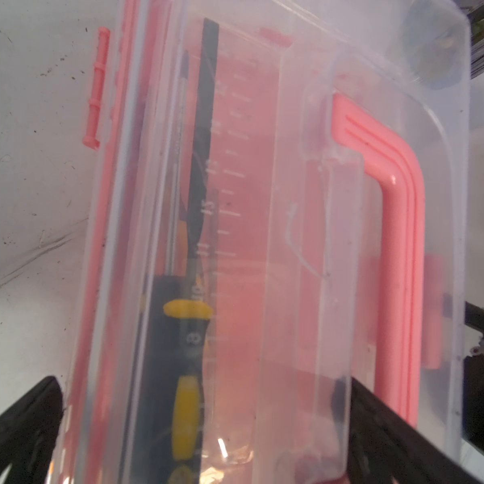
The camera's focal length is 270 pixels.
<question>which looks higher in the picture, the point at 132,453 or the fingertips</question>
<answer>The fingertips.</answer>
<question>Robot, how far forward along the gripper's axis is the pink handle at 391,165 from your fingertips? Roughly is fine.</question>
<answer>3 cm.</answer>
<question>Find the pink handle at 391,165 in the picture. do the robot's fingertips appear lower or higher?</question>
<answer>Lower.</answer>
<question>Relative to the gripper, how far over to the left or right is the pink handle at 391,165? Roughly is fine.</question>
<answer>7 cm to the right.</answer>
